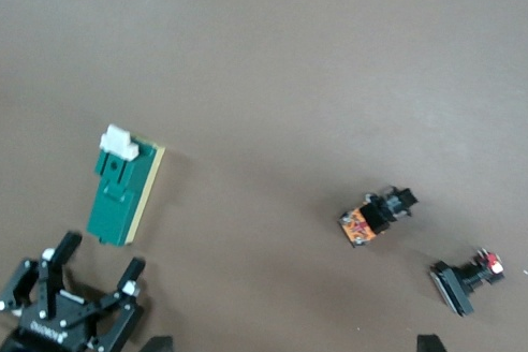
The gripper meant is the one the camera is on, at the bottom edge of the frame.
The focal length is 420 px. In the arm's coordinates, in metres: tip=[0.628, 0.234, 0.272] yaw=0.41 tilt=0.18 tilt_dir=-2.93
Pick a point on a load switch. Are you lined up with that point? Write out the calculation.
Load switch: at (120, 191)
Where the gripper would land: (354, 237)
Error right in the image ≈ -0.251 m
Error up in the image ≈ 0.046 m
Image right, in the arm's axes = (cos(yaw), sin(yaw)) = (cos(0.41), sin(0.41)) = (0.917, 0.399)
Image up, in the arm's axes = (-sin(yaw), cos(yaw)) = (-0.399, 0.917)
Move = error right × image right + error up × image up = -0.251 × (0.917, 0.399) + 0.046 × (-0.399, 0.917) = (-0.249, -0.058) m
Target = tip + move = (0.628, 0.234) + (-0.249, -0.058) = (0.379, 0.176) m
Distance to move = √((-0.249)² + (-0.058)²) = 0.256 m
Lined up (within 0.02 m)? 0.256 ≥ 0.02, so no
